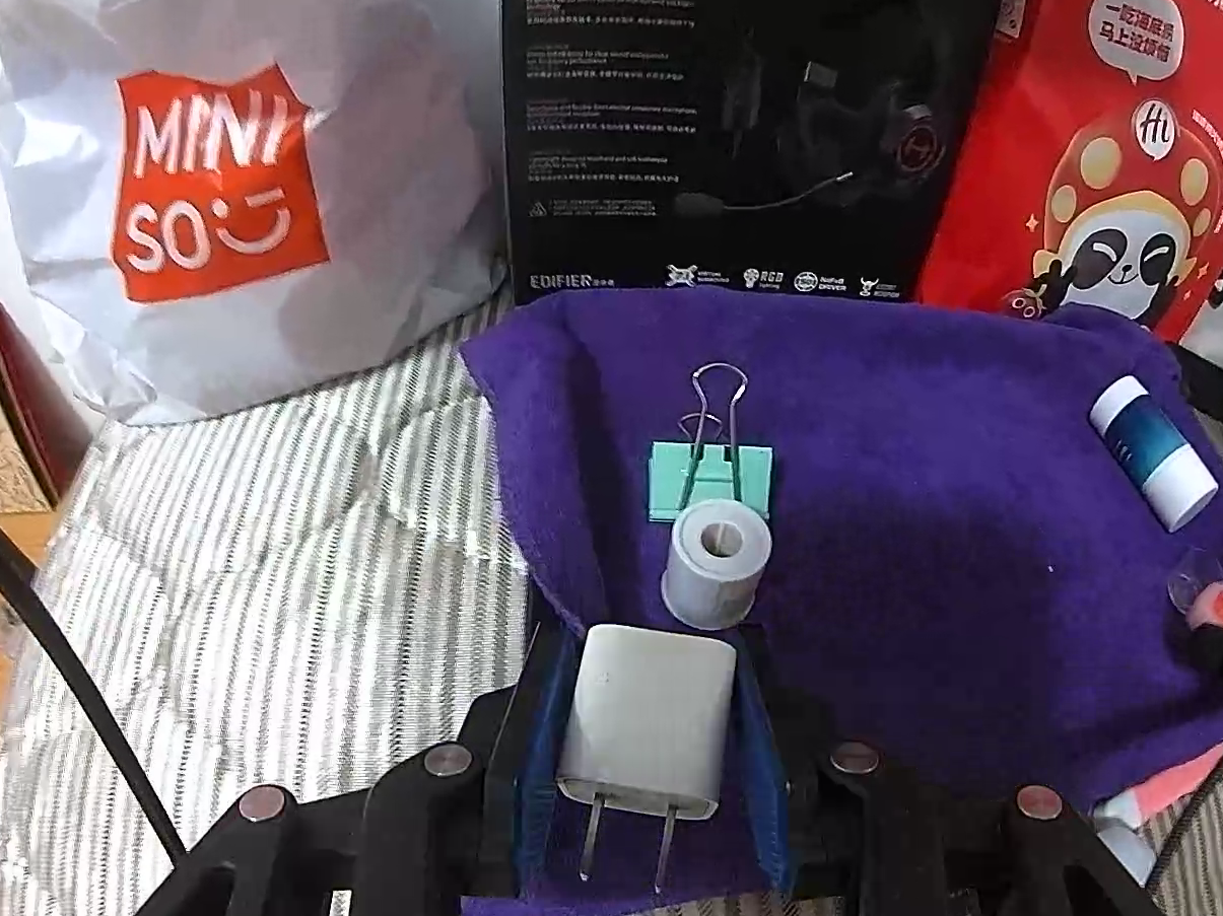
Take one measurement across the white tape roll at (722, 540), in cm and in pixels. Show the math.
True span ≈ 2.6 cm
Opposite edges: (669, 555), (761, 573)
Span in pixels = sqrt((761 - 669)^2 + (573 - 555)^2) = 94 px
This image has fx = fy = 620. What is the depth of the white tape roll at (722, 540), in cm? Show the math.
Distance from the camera = focal length * true span / span in pixels = 620 * 2.6 / 94 = 17.1 cm
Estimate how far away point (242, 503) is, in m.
0.212
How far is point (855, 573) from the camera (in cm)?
20.5
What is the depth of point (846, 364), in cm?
25.8
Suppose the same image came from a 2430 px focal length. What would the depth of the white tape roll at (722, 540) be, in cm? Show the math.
Distance from the camera = focal length * true span / span in pixels = 2430 * 2.6 / 94 = 67.2 cm
